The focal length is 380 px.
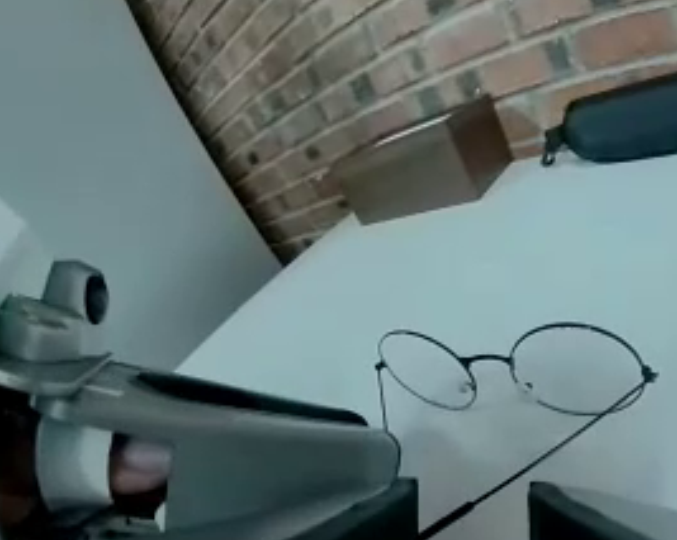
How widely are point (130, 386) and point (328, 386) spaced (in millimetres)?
182

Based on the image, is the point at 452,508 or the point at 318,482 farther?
the point at 452,508

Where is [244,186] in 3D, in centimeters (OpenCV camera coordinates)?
(-22.8, -19.9, 95.3)

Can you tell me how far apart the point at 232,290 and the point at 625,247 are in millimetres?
758

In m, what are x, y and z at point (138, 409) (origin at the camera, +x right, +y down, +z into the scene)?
(-0.051, 0.033, 0.094)

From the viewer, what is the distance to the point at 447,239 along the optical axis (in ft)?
1.201

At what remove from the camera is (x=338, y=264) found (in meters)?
0.479

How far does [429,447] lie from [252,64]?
2.364 ft

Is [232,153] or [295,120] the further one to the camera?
[232,153]

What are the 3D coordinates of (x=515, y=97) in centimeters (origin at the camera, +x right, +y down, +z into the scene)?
(20.6, -22.0, 41.9)

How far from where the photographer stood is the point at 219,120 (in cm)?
85.9

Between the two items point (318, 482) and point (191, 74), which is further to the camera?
point (191, 74)

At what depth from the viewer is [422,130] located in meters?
0.400

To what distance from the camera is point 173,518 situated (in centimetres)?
8.6

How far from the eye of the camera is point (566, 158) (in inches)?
14.83

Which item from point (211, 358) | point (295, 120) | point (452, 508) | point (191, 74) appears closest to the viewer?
point (452, 508)

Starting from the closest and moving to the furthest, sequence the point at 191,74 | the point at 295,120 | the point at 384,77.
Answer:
the point at 384,77 → the point at 295,120 → the point at 191,74

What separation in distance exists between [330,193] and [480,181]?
15.70 inches

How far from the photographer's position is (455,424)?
18.1 centimetres

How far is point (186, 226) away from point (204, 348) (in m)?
0.359

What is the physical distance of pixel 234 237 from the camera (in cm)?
85.2

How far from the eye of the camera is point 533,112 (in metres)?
0.415

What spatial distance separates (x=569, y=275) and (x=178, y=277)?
2.374 feet
